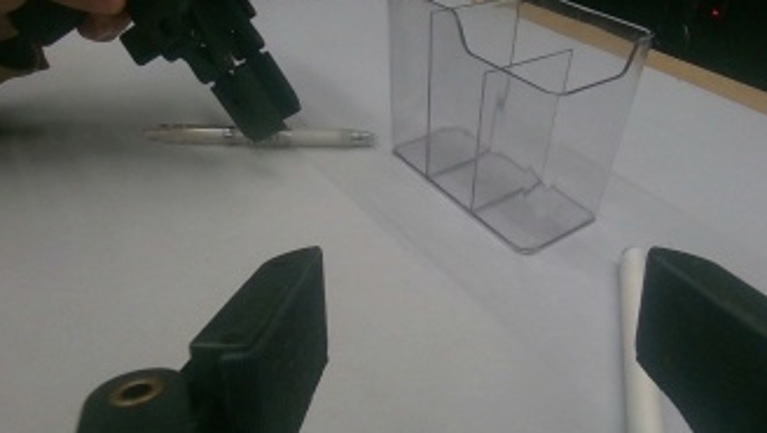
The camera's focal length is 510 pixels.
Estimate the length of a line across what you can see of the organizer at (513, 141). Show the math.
True size: about 13.0 cm
Edge pixels: (390, 75), (616, 150)
Size in pixels = sqrt((616 - 390)^2 + (150 - 75)^2) = 238 px
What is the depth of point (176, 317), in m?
0.218
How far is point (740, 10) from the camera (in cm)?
170.8
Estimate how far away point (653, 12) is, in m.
1.633
